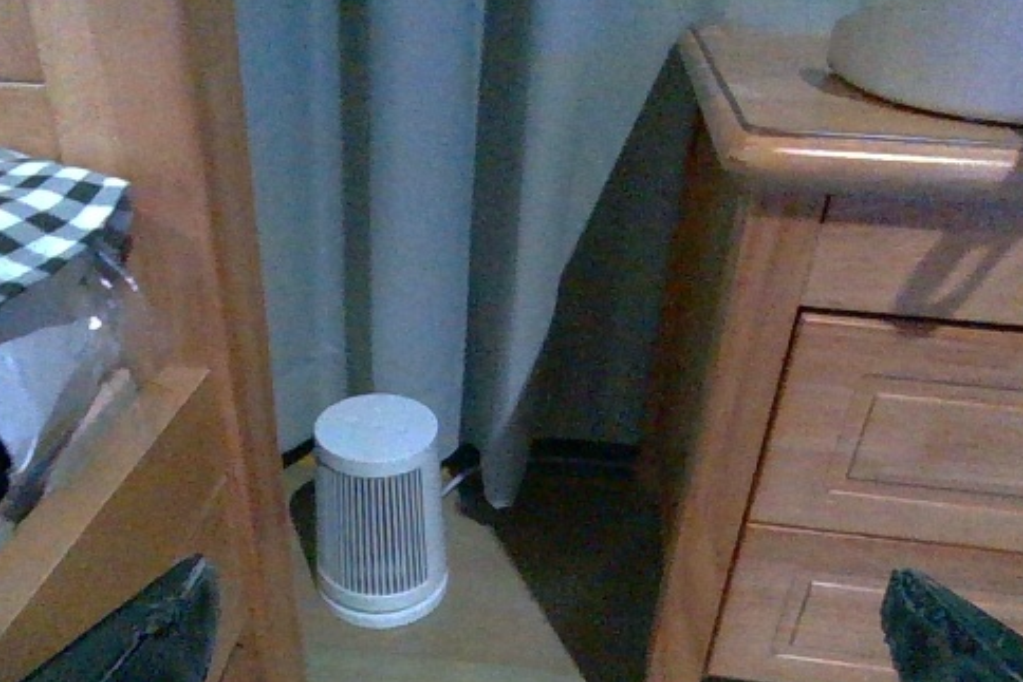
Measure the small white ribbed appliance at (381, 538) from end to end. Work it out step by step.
True size ≈ 22.6 cm
Endpoints: (378, 393), (383, 625)
Apparent size = √((383 − 378)² + (625 − 393)²) = 232 px
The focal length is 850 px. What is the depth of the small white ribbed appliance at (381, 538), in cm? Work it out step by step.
Distance from the camera = focal length × true size ÷ apparent size = 850 × 22.6 ÷ 232 = 82.8 cm
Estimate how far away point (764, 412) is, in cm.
47.8
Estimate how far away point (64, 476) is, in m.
0.305
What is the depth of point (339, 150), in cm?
82.0
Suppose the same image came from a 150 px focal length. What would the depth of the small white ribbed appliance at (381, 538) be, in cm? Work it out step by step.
Distance from the camera = focal length × true size ÷ apparent size = 150 × 22.6 ÷ 232 = 14.6 cm
